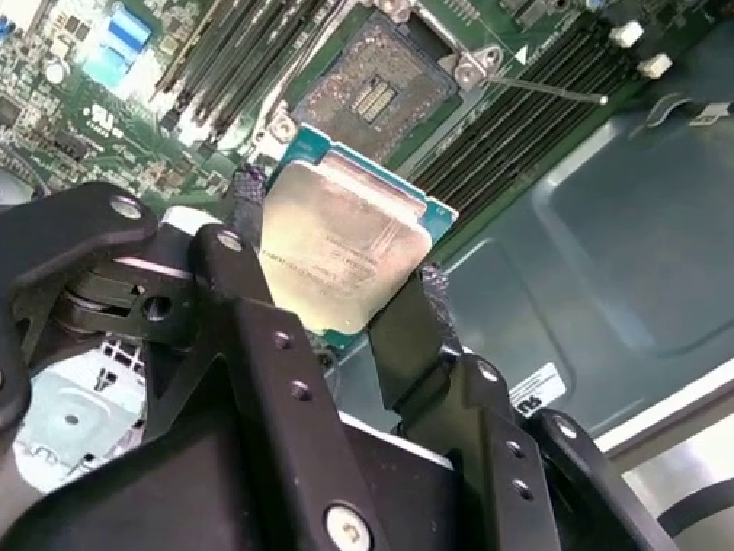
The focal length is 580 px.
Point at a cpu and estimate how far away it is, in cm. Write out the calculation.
Pixel: (343, 247)
Edges: (265, 197), (403, 283)
Size in pixels = √((403 − 265)² + (283 − 197)²) = 163 px
Physical size ≈ 4.2 cm
Distance from the camera = focal length × physical size / size in pixels = 580 × 4.2 / 163 = 14.9 cm
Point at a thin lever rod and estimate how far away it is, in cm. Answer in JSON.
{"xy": [564, 93], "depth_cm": 25.6}
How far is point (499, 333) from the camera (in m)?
0.250
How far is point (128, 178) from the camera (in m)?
0.291
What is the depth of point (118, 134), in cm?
27.8
